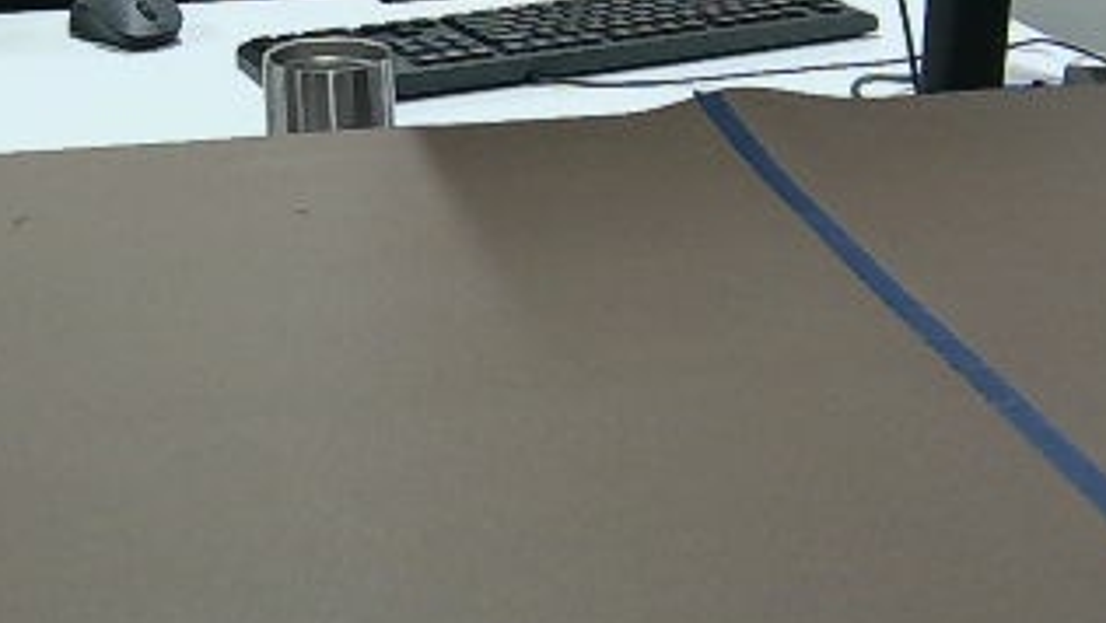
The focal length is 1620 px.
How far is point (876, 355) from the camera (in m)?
0.460
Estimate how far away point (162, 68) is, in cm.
113.3
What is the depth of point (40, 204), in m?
0.595
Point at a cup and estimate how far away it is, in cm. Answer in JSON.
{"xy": [327, 82], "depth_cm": 69.8}
